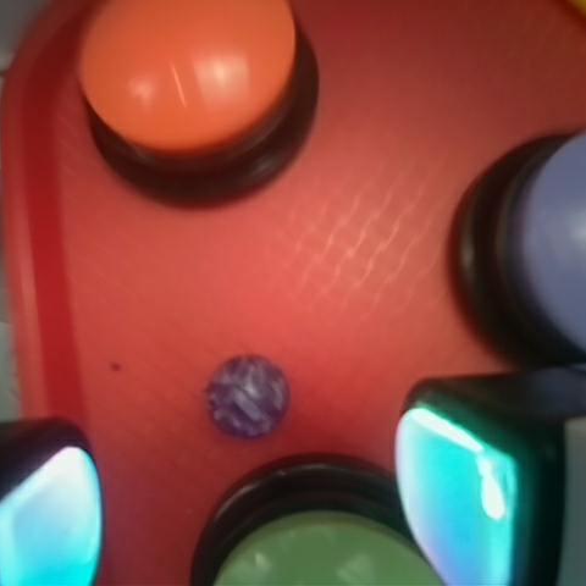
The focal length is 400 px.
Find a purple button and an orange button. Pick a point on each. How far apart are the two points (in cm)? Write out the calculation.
Purple button: at (585, 235), depth ~ 10.1 cm
Orange button: at (181, 76), depth ~ 11.6 cm
Offset across the image ~ 12.0 cm
Depth offset = 11.6 - 10.1 = 1.5 cm
Straight-line distance = sqrt(offset across the image**2 + depth offset**2) = sqrt(12.0**2 + 1.5**2) = 12.1 cm
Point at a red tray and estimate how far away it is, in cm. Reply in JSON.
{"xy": [316, 274], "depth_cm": 14.1}
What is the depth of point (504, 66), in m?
0.14
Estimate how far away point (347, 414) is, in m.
0.14
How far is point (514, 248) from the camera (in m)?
0.11
